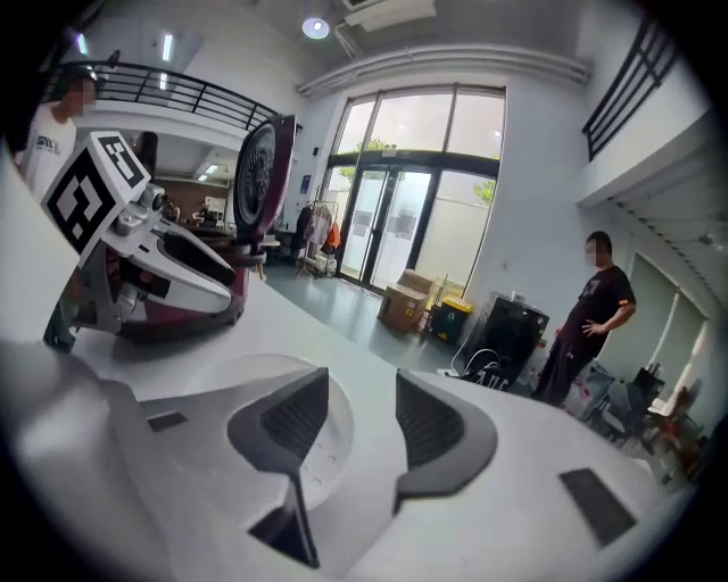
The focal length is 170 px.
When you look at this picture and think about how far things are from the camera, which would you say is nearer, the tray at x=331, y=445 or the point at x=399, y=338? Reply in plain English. The tray at x=331, y=445 is closest.
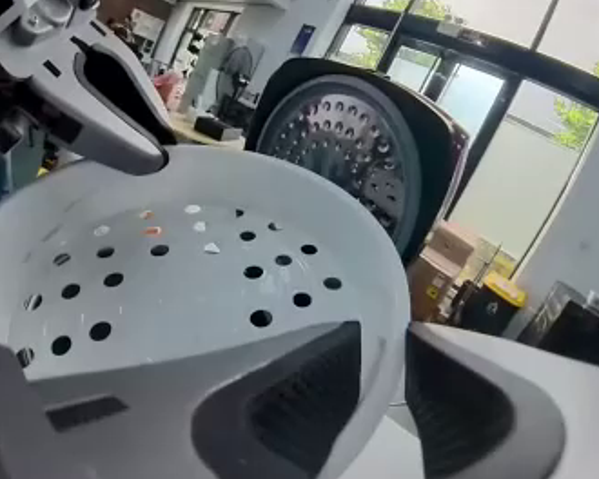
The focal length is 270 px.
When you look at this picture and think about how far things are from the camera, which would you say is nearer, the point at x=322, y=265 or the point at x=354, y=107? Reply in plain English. The point at x=322, y=265 is closest.
